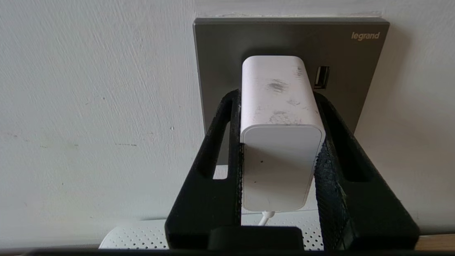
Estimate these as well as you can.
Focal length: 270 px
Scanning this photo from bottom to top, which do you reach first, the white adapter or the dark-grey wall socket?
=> the white adapter
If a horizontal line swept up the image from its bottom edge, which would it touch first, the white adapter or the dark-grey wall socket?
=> the white adapter
